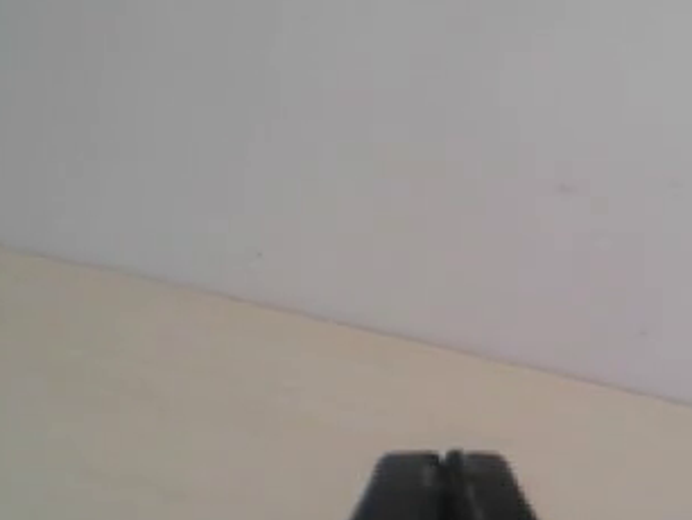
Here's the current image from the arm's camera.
How far back from the lens is the point at (80, 281) in cm? Tell me briefly.
Answer: It's roughly 68.2 cm from the lens.
Can you tell how far the point at (270, 100) is from the camera in cm? Tell me briefly.
Answer: Around 65.4 cm.
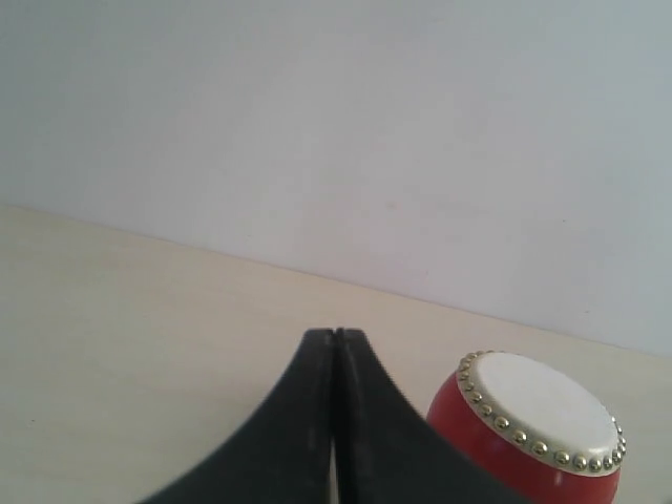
How far back from the lens is the point at (398, 124) in cm? Tell me briefly.
Answer: It's roughly 63.8 cm from the lens.
Can you tell how far the point at (539, 87) is from the camera in cm? Tell me briefly.
Answer: Around 62.9 cm.
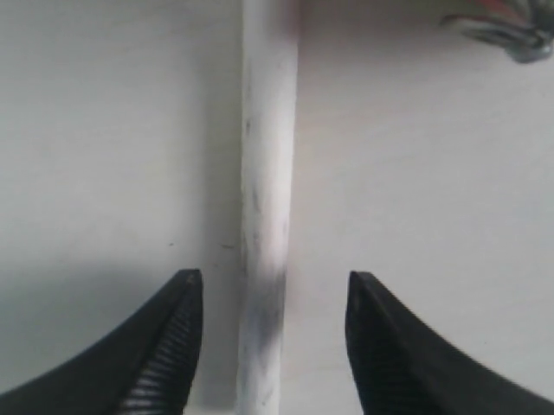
How far back from the lens is the point at (229, 332) in cm? Tell me briefly.
Answer: It's roughly 14.2 cm from the lens.
Can you tell how far the point at (213, 395) is from the camera in cm? Tell me briefly.
Answer: Around 15.0 cm.
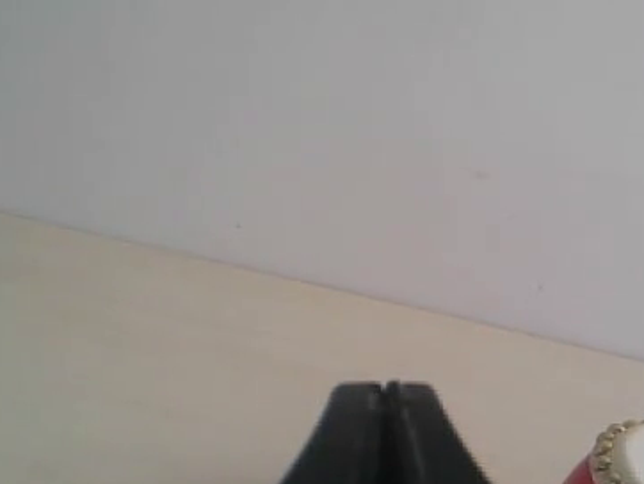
How far back from the lens is the point at (518, 353) in cm? Tell me briefly.
Answer: It's roughly 68.8 cm from the lens.
Can you tell how far the point at (27, 349) is from the camera in cm? Tell me briefly.
Answer: Around 53.9 cm.
